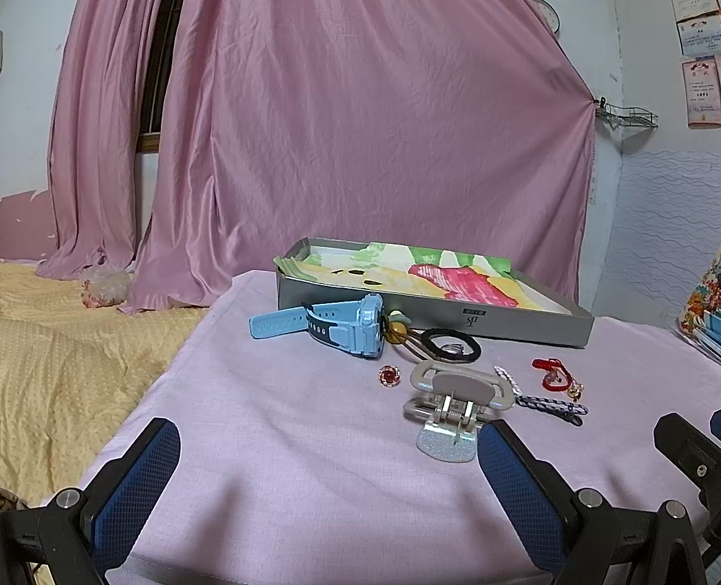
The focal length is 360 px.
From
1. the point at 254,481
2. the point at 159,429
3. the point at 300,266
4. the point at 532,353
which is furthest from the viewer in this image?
the point at 300,266

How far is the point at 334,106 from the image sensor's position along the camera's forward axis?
1.024 metres

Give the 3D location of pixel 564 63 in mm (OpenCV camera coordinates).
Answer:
(774, -863, 965)

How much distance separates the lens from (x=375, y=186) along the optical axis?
3.592 ft

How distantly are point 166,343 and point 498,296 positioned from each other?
26.38 inches

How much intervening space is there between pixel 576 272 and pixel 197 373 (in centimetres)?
140.2

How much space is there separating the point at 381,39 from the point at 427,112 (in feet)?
1.018

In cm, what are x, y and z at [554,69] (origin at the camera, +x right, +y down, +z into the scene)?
(72.4, -82.6, 98.1)

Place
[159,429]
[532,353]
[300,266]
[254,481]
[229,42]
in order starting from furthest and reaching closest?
[229,42]
[300,266]
[532,353]
[254,481]
[159,429]

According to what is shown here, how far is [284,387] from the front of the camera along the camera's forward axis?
0.696 feet

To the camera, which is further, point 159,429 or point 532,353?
point 532,353

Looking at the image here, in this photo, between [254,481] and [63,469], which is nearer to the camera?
[254,481]

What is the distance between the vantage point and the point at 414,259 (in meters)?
0.539

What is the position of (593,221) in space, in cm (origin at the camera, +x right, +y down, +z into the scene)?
(98.2, -31.4, 125.6)

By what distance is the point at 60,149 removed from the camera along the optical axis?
3.502 ft

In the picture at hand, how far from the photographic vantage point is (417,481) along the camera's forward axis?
15.2cm

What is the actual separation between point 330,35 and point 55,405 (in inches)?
49.59

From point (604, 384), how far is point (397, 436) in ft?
0.750

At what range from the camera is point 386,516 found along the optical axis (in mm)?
131

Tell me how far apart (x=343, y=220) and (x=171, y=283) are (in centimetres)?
54.6

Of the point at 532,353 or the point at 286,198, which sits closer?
the point at 532,353

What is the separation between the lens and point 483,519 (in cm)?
13.1

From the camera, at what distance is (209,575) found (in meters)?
0.089
